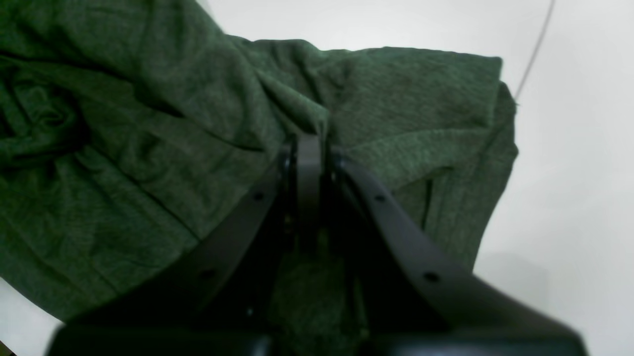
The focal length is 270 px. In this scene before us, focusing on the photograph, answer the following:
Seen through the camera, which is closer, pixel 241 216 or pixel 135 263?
pixel 241 216

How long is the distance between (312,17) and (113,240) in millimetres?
163

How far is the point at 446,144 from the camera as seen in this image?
0.427 ft

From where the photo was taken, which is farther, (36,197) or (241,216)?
(36,197)

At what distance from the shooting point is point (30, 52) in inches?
5.60

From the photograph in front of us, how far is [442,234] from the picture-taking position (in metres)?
0.14

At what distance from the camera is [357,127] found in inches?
5.19

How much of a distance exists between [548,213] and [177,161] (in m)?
0.20

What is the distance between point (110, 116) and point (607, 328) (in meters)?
0.30

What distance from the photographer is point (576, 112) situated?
14.3cm

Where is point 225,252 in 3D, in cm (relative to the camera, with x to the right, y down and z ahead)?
(-2.1, 1.7, 6.2)

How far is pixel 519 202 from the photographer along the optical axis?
14.9cm

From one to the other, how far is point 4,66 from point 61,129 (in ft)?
0.18

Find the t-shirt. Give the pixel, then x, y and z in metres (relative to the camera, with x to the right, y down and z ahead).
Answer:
(396, 99), at (0.038, -0.038, 0.131)

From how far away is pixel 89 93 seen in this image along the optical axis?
144 mm

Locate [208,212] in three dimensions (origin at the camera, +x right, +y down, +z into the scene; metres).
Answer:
(-0.056, 0.018, 0.140)

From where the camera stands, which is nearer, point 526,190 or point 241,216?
point 241,216

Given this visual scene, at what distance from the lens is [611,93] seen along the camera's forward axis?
14.1cm
